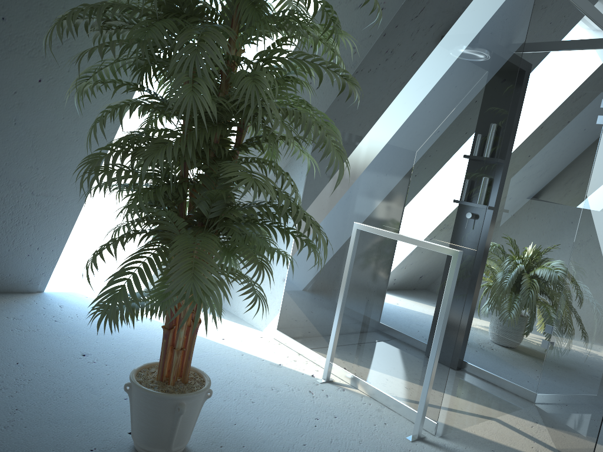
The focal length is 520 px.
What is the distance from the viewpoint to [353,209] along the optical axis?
287 cm

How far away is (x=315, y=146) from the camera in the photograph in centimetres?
151

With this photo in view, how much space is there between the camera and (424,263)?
2.50m

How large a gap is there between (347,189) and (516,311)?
1300 mm

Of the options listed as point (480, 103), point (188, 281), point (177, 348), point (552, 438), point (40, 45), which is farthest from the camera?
point (552, 438)

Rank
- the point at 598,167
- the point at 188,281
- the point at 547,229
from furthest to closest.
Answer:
the point at 547,229 > the point at 598,167 > the point at 188,281

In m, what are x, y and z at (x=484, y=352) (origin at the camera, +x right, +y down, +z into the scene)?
(1.16, 0.80, 3.31)

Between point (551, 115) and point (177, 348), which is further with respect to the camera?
point (551, 115)

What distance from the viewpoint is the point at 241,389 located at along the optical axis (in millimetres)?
2479

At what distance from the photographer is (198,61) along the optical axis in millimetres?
1389

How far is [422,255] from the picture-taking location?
2.51 meters

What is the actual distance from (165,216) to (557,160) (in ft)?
7.95

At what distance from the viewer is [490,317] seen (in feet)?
10.8

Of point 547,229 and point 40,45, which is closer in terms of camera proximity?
point 40,45

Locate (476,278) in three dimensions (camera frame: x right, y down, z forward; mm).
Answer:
(1111, 331, 3322)

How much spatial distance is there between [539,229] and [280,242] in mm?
1572

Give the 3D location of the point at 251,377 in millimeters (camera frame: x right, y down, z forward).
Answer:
(-254, 765, 2635)

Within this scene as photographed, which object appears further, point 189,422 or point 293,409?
point 293,409

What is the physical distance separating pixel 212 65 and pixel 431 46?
5.06 feet

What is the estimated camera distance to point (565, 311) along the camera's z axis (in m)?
2.85

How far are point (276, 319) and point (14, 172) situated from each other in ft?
5.52

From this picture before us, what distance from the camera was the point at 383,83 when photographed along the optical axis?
278cm

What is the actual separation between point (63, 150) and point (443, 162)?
6.07ft
